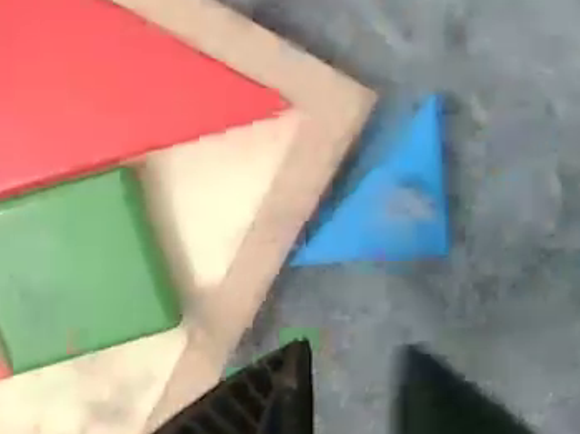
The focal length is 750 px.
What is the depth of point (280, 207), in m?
0.16
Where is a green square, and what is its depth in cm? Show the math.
Position in the image: (75, 266)
Opposite edges: (44, 189), (91, 351)
Span in the image = sqrt((91 - 44)^2 + (351 - 189)^2) = 169 px
True span: about 3.5 cm
Depth = focal length * true span / span in the image = 750 * 3.5 / 169 = 15.5 cm
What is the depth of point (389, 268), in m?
0.17
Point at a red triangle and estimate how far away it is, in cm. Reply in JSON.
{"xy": [27, 64], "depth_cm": 14.7}
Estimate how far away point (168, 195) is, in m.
0.16
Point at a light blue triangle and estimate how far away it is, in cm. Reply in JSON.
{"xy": [384, 203], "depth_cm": 16.1}
